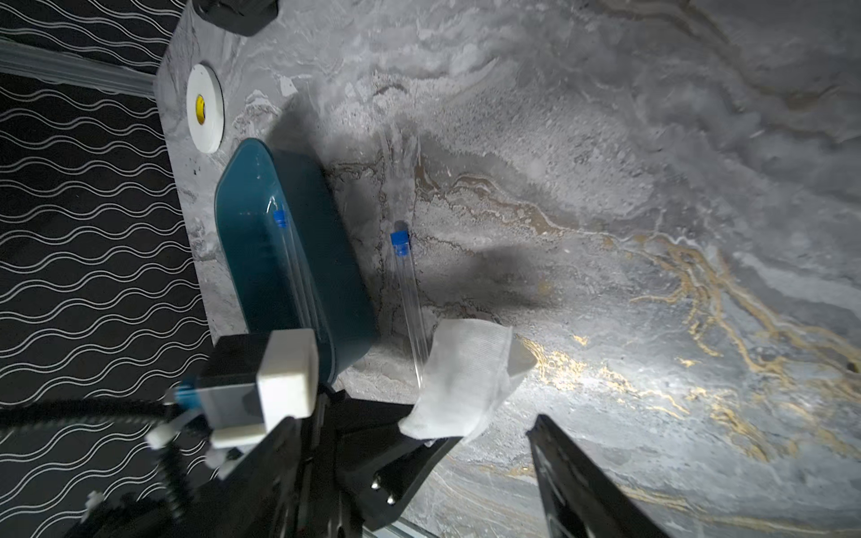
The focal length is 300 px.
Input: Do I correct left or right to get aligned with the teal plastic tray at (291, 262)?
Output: left
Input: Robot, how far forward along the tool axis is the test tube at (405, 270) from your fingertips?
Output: approximately 187 mm
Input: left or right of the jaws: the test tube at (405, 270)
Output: left
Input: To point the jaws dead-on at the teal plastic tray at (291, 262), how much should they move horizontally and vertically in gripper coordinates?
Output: 169 mm left, then 88 mm down
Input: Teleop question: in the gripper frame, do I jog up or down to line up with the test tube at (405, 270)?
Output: down
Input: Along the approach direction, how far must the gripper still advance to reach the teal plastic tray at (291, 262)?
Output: approximately 292 mm
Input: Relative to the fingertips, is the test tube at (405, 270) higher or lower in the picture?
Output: higher
